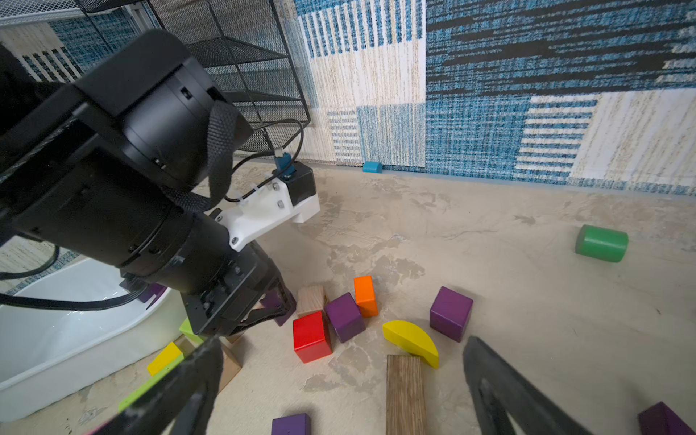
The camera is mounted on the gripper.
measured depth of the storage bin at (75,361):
25 cm
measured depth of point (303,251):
36 cm
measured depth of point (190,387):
8 cm
